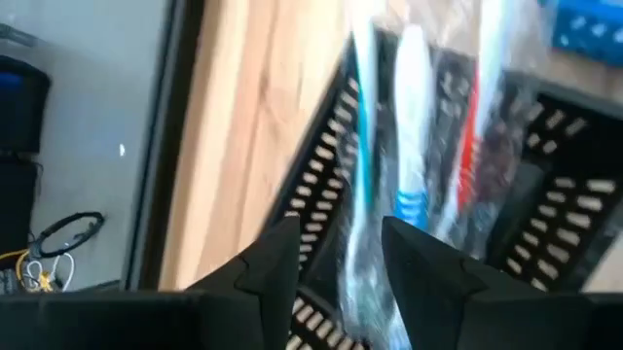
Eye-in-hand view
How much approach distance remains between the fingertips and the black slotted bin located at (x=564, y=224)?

1.0cm ahead.

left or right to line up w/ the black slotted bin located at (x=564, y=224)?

Hmm, right.

